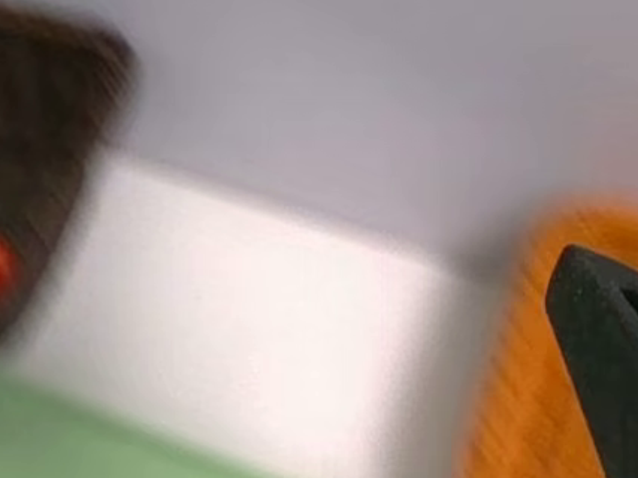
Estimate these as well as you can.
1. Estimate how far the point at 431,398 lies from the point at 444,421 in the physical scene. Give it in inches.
They're about 0.6 in apart.
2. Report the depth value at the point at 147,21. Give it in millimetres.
I'd say 502 mm.
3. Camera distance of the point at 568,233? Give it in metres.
It's 0.498 m away.
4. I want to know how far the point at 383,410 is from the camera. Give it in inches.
Its depth is about 20.4 in.
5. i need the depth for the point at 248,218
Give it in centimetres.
The depth is 58.5 cm.
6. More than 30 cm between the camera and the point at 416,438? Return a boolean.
true
